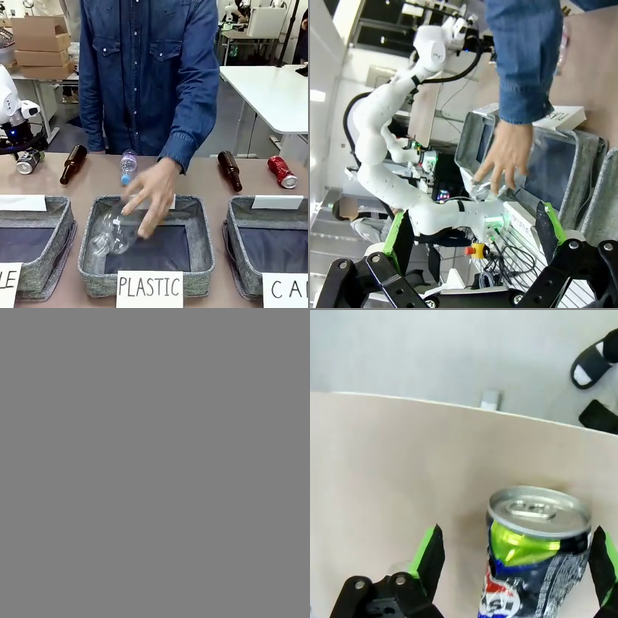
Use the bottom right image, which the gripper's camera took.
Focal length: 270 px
Query: I need to know which of the surface at (391, 532) and the black can @ (533, 564) is farther from the camera.
Result: I'd go with the surface at (391, 532).
Query: Order the surface at (418, 357) and the surface at (596, 357) by distance to the camera: which is closest?
Result: the surface at (596, 357)
Query: Given 30cm, is the surface at (609, 525) nearer the camera than that? True or false?
Result: True
Query: Find the distance between the surface at (517, 365) and the camera. [cm]
Result: About 94.9cm.
